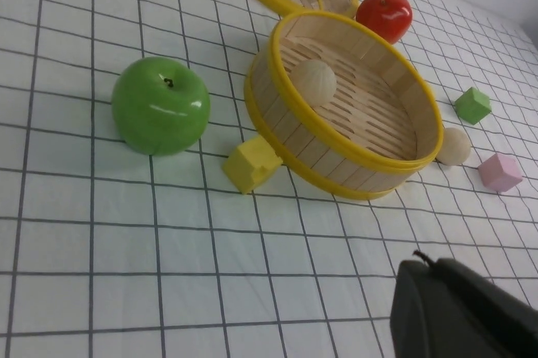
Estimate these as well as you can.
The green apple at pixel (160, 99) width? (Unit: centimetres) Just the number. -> 7.8
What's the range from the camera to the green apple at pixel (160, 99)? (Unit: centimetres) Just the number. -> 36.0
